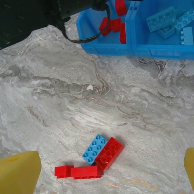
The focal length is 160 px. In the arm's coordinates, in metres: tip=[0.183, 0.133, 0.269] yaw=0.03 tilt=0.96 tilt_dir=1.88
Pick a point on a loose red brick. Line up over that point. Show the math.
Loose red brick: pixel (109, 153)
Going straight down, the gripper lands at: (160, 169)
Offset right in the image ~ -0.099 m
Offset up in the image ~ 0.033 m
Image right, in the arm's axes = (cos(yaw), sin(yaw)) = (cos(0.03), sin(0.03)) = (1.000, 0.030)
Image up, in the arm's axes = (-sin(yaw), cos(yaw)) = (-0.030, 1.000)
Move = offset right * image right + offset up * image up = -0.099 * (1.000, 0.030) + 0.033 * (-0.030, 1.000) = (-0.100, 0.030) m
New position = tip + move = (0.183, 0.133) + (-0.100, 0.030) = (0.083, 0.163) m
Length of the move = sqrt((-0.100)**2 + 0.030**2) = 0.104 m
Lined up already (within 0.02 m)? 0.104 >= 0.02, so no
